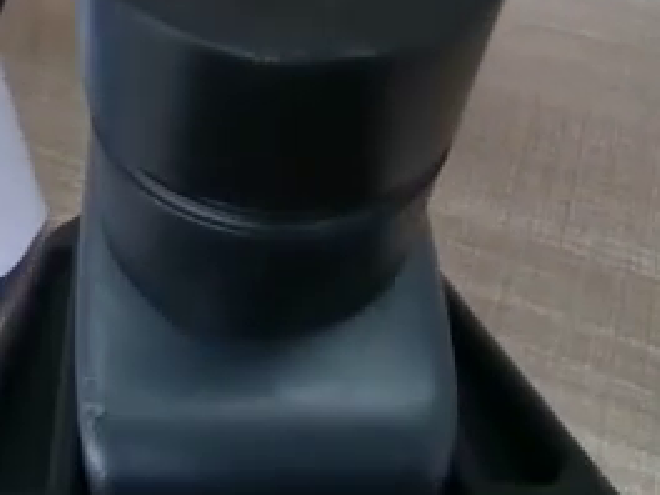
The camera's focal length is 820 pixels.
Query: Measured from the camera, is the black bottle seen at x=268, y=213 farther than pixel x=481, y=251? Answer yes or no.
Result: no
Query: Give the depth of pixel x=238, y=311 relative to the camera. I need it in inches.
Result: 2.8 inches or so.
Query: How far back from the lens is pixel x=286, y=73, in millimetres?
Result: Approximately 52 millimetres.
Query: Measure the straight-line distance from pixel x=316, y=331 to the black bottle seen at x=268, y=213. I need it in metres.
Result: About 0.019 metres apart.
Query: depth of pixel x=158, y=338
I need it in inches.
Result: About 2.9 inches.
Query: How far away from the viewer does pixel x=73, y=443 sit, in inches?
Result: That's 3.2 inches.
